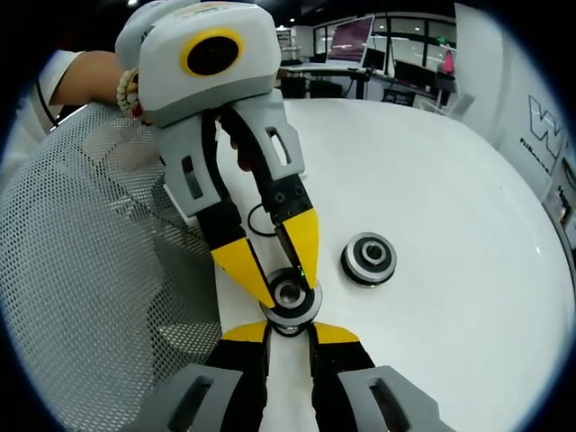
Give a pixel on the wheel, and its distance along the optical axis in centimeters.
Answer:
(291, 300), 12.0 centimeters

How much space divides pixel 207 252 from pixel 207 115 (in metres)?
0.120

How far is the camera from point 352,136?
0.917ft

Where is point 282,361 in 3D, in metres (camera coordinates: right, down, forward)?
(-0.006, 0.091, 0.106)

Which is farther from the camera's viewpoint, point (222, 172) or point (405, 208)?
point (222, 172)

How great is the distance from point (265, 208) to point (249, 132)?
0.155 feet

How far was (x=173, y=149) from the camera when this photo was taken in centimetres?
8.6

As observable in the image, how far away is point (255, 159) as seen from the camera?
0.107 metres

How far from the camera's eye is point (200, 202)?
0.311 ft

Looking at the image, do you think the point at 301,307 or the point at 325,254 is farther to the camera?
the point at 325,254

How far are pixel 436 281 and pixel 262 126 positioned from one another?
0.608 ft

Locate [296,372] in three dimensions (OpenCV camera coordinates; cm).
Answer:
(0.4, 9.7, 10.1)

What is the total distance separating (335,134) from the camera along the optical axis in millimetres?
284

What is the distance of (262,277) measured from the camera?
4.15 inches

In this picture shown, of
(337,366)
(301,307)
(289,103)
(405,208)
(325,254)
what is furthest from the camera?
(289,103)

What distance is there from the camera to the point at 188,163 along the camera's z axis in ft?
0.306

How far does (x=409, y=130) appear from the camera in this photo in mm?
312
